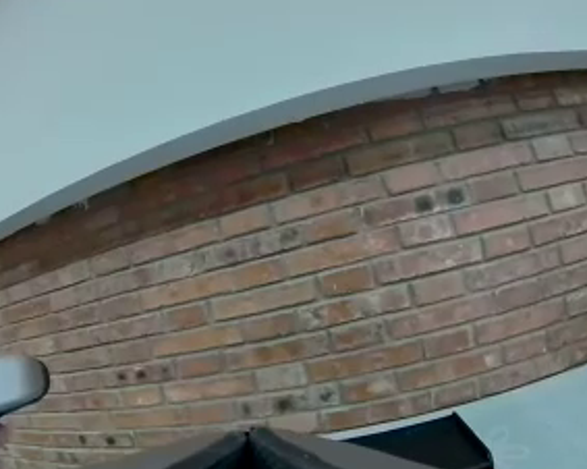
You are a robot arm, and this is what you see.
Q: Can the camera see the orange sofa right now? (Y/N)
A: N
Q: Depth estimate for the black box, please. [cm] Digits only. Answer 'missing' if you can't see it.
A: 39.4
